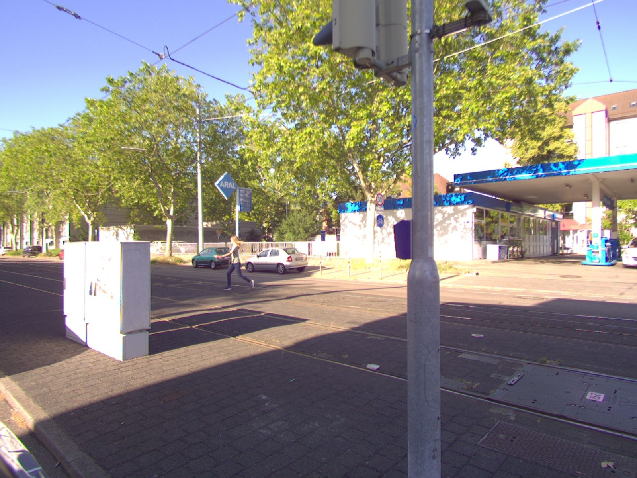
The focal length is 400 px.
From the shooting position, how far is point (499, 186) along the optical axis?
23.7m

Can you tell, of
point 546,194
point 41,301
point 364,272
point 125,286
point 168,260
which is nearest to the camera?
point 125,286

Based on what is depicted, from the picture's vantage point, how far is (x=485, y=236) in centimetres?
2446

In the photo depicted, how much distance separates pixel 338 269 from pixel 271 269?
3.76 meters

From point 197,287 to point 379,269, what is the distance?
10.4 meters

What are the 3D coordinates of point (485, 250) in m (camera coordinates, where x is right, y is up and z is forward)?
(10.25, -0.71, 24.39)

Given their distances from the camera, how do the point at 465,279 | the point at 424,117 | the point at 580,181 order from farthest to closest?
the point at 580,181 > the point at 465,279 > the point at 424,117

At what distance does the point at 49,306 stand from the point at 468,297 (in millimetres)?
10303

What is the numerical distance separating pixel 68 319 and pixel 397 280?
12.6 meters

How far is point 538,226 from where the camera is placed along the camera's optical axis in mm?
34510

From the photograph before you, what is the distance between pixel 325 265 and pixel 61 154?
102ft

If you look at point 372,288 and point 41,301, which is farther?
point 372,288

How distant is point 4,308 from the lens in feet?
29.3

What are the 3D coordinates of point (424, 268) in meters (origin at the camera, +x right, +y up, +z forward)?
(5.13, -1.36, 19.18)

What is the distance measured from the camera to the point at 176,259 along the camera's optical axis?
31164 mm

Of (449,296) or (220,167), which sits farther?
(220,167)

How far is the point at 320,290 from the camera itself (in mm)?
11716

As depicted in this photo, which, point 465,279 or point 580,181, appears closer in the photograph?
point 465,279

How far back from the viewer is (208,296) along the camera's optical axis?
1073 cm

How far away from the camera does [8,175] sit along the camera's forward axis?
52.9 meters

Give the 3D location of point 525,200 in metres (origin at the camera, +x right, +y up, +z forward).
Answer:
(16.36, 2.95, 31.48)

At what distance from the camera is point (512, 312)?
7.86 meters

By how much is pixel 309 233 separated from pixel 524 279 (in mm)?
19069
